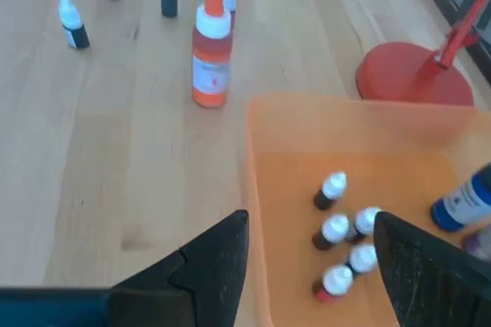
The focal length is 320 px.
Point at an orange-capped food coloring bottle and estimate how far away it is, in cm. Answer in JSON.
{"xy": [213, 24], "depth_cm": 25.6}
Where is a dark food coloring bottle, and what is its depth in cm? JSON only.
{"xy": [334, 186], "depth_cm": 26.5}
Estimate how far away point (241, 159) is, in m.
0.30
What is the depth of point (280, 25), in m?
0.43
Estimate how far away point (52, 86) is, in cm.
29.8
